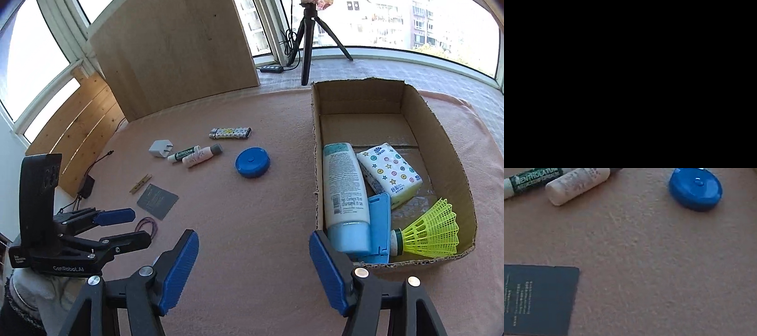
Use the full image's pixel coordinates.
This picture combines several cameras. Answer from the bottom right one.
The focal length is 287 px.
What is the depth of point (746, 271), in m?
0.233
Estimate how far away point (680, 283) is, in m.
0.212
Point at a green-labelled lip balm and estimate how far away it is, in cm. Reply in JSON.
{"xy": [530, 180], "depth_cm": 20.7}
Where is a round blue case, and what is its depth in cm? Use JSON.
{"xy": [695, 188], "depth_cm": 24.3}
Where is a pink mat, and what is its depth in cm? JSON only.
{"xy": [645, 281], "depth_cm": 20.6}
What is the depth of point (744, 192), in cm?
27.9
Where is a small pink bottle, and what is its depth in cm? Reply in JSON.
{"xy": [582, 180], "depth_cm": 21.3}
